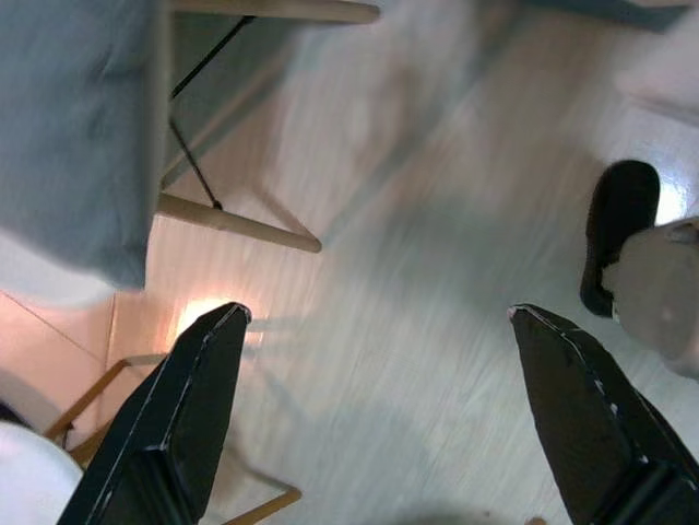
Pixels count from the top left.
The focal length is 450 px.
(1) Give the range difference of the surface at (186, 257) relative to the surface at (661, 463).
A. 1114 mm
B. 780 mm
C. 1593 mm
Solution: B.
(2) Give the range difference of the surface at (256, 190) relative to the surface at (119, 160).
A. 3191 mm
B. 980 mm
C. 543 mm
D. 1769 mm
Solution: C.
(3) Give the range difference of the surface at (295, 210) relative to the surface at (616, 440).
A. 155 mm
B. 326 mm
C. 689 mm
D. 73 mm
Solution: C.
